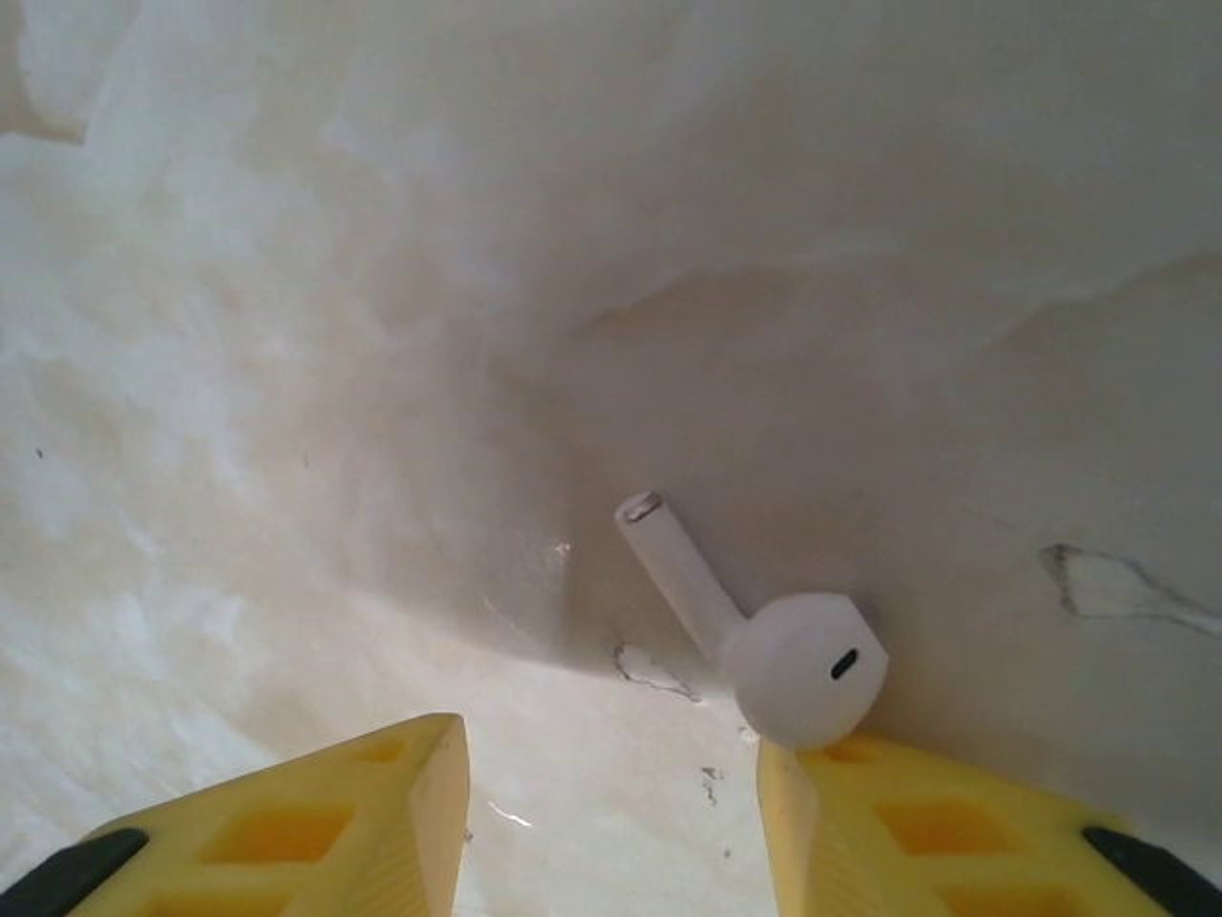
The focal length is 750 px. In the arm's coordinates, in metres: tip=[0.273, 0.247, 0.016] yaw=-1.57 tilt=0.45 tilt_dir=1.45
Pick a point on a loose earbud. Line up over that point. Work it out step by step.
Loose earbud: at (802, 660)
Where the gripper would land: (639, 714)
Gap right in the image ≈ 0.020 m
Gap up in the image ≈ 0.018 m
Image right, in the arm's axes = (cos(yaw), sin(yaw)) = (cos(-1.57), sin(-1.57)) = (0.001, -1.000)
Image up, in the arm's axes = (-sin(yaw), cos(yaw)) = (1.000, 0.001)
Move = gap right × image right + gap up × image up = 0.020 × (0.001, -1.000) + 0.018 × (1.000, 0.001) = (0.018, -0.020) m
Goal = tip + move = (0.273, 0.247) + (0.018, -0.020) = (0.291, 0.227) m
Distance to move = √(0.018² + (-0.020)²) = 0.027 m
Lined up already (within 0.02 m)? 0.027 ≥ 0.02, so no
